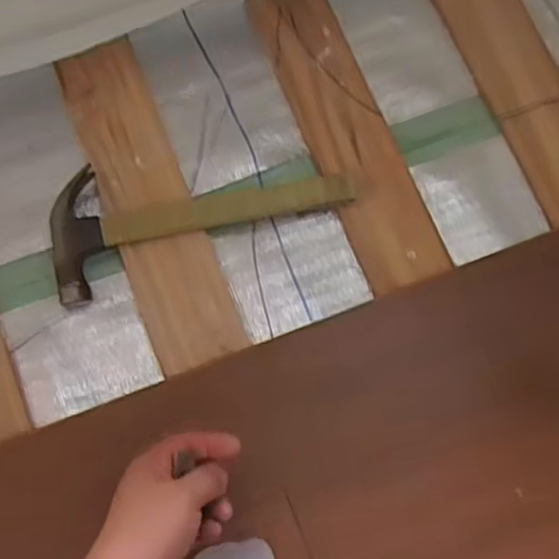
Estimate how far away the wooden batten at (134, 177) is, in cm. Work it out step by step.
Edges: (85, 51), (207, 360)
Actual size ≈ 32.1 cm
Size in pixels = √((207 - 85)² + (360 - 51)²) = 332 px
Focal length ≈ 680 px
Depth = focal length × actual size / size in pixels = 680 × 32.1 / 332 = 65.7 cm
